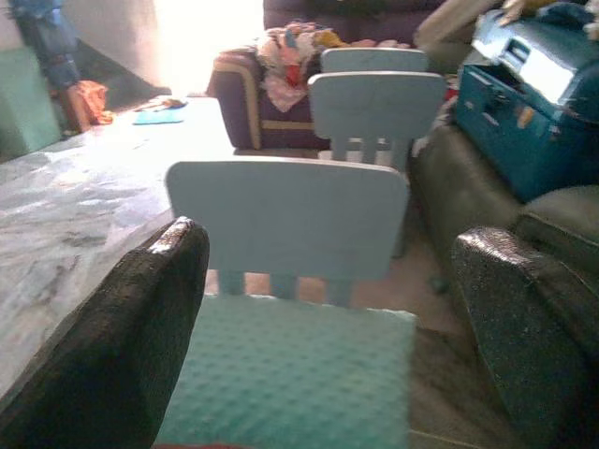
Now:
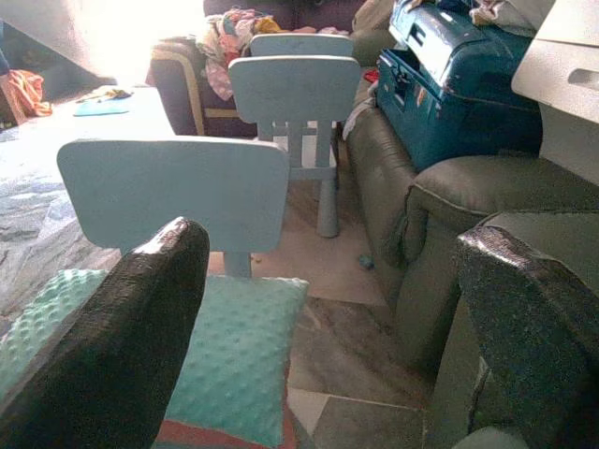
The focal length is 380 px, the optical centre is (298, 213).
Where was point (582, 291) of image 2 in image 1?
on the gripper
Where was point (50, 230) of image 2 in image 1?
[116, 237]
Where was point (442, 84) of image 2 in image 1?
[560, 106]
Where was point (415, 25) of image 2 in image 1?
[513, 41]
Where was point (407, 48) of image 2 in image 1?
[499, 64]
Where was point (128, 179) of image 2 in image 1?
[236, 200]
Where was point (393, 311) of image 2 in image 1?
[476, 343]
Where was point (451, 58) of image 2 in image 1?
[576, 78]
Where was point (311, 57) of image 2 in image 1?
[396, 73]
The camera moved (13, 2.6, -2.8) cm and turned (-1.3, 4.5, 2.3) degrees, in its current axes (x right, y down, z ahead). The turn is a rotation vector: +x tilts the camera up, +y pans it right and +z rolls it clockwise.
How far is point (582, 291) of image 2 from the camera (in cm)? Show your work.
In image 1: it moves with the camera, so can't triangulate
Depth ≈ 6.7 cm
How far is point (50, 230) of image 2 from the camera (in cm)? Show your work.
In image 1: (116, 237)
Lens distortion: small
With the camera's turn undone = (116, 237) rotated by (1.3, -4.5, -2.3) degrees = (79, 237)
Disparity in x = 79 - 50 = 29 px
Pixels from centre = 79 - 298 = -219 px
Depth = (focal length · move right - pixels from centre · move ahead) / disparity = (380 · 13 - (-219) · (-2.8)) / 29 = (4940 - 613.2) / 29 = 4326.8 / 29 = 149.2 cm
